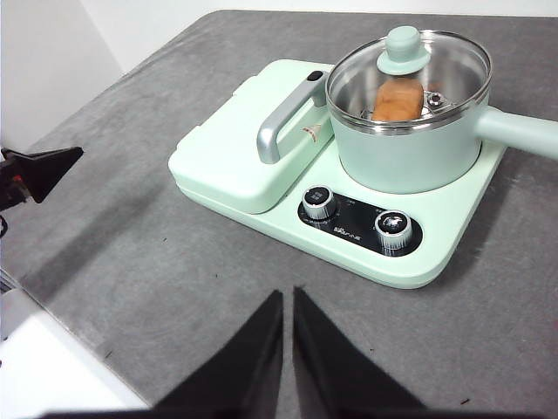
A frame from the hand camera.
(1) Consider the chrome handle at [312, 87]. Is the orange-brown potato at [399, 98] to its right or its left in the image?
[A] left
[B] right
Solution: [B] right
(2) Picture-wise, is the knob at [394, 229] up or down from the orange-brown potato at [399, 98]?
[A] down
[B] up
Solution: [A] down
(3) Is the width of the knob at [394, 229] larger than 50 mm?
[A] No
[B] Yes
Solution: [A] No
(4) Does the knob at [394, 229] have to shift right or left so it's in the horizontal middle of the photo?
[A] left
[B] right
Solution: [A] left
(5) What vertical direction in the picture is the knob at [394, 229] from the chrome handle at [312, 87], up or down?
[A] down
[B] up
Solution: [A] down
